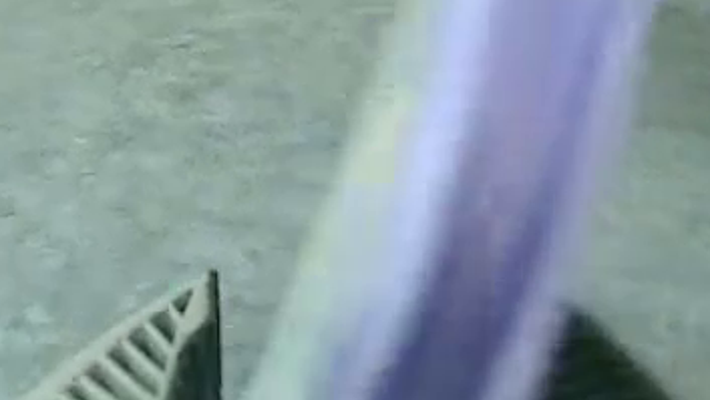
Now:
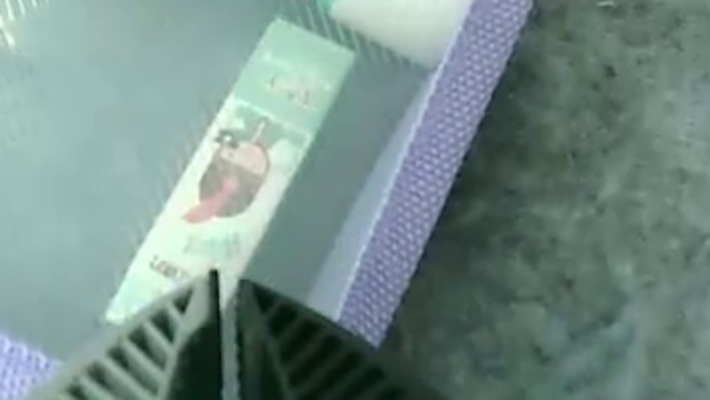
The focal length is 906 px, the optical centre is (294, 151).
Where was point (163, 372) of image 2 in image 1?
on the gripper
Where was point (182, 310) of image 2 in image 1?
on the gripper
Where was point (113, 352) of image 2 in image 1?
on the gripper
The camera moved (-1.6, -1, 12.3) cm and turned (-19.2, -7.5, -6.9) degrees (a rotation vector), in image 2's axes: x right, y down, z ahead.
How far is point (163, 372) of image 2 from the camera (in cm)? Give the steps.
Same point in image 1: it moves with the camera, so can't triangulate
Depth by eye ≈ 10.7 cm
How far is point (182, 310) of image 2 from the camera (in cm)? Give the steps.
Same point in image 1: it moves with the camera, so can't triangulate
Depth by eye ≈ 12.3 cm
